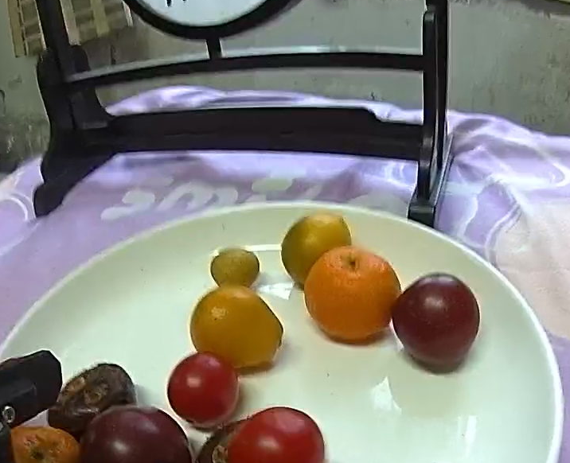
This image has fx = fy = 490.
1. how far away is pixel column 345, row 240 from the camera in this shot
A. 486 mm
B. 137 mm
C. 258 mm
C.
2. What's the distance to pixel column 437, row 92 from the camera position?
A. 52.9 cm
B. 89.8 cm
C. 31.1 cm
C.
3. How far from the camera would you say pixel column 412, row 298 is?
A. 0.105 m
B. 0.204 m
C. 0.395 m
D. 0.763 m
B.
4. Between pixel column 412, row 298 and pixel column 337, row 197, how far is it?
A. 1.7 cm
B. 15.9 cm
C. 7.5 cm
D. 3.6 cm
B.
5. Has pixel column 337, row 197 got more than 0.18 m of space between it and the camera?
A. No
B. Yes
B.
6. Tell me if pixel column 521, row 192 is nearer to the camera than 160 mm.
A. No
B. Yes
A.
